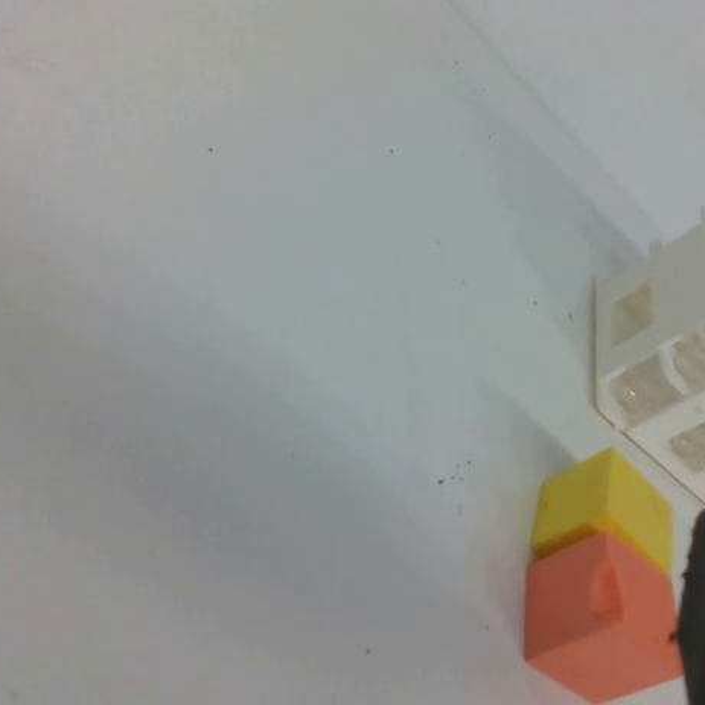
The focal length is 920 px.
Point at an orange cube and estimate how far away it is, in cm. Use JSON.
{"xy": [600, 602], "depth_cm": 28.0}
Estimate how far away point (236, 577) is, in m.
0.231
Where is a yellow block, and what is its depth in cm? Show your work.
Location: (603, 495)
Opposite edges: (540, 498), (671, 515)
Size in the image = sqrt((671 - 540)^2 + (515 - 498)^2) = 132 px
Physical size: about 4.6 cm
Depth = focal length * physical size / size in the image = 920 * 4.6 / 132 = 32.1 cm
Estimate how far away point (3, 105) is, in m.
0.275
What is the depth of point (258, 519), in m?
0.246
